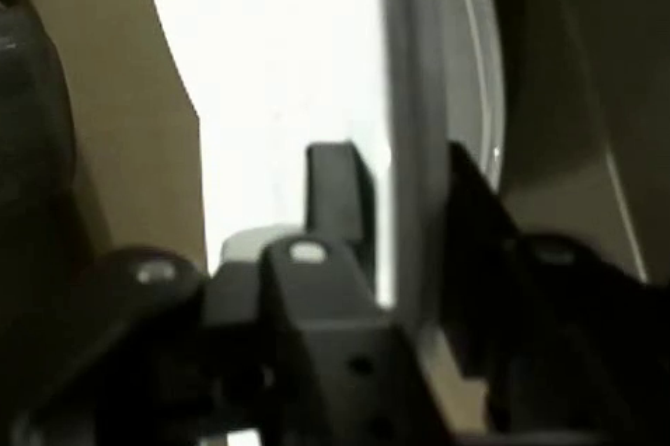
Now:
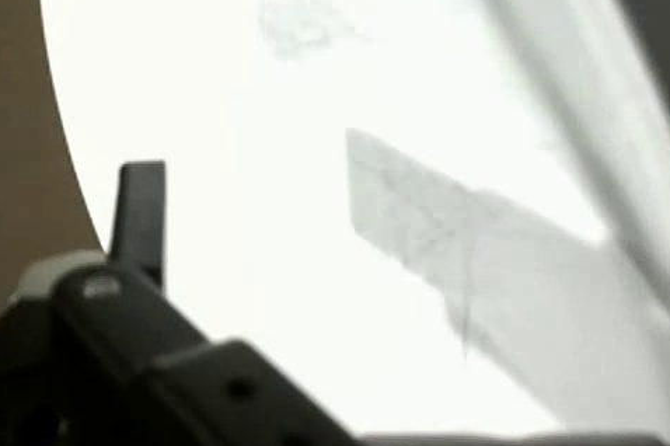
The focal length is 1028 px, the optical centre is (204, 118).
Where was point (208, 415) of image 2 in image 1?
on the gripper
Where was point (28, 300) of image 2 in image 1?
on the gripper
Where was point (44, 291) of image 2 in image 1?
on the gripper
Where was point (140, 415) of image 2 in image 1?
on the gripper
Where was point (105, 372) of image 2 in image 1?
on the gripper
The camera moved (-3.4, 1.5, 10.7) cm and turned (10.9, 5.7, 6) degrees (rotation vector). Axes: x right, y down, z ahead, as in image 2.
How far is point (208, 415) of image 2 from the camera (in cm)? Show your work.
Match in image 1: it moves with the camera, so can't triangulate
Depth by eye ≈ 9.0 cm
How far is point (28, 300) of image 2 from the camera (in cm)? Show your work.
Match in image 1: it moves with the camera, so can't triangulate
Depth by eye ≈ 11.8 cm
